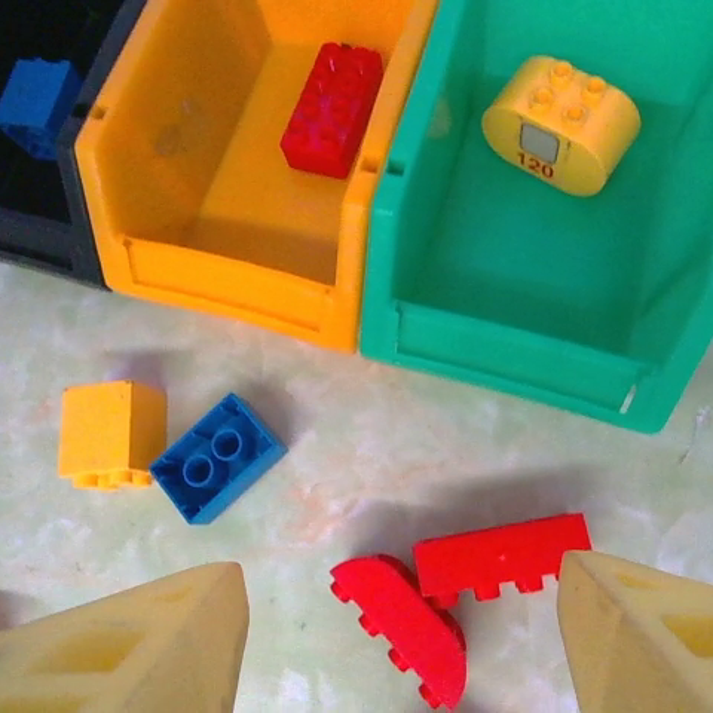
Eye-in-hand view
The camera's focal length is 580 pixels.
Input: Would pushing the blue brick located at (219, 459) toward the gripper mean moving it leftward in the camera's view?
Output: No
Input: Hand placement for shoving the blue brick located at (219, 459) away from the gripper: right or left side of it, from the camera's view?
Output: Right
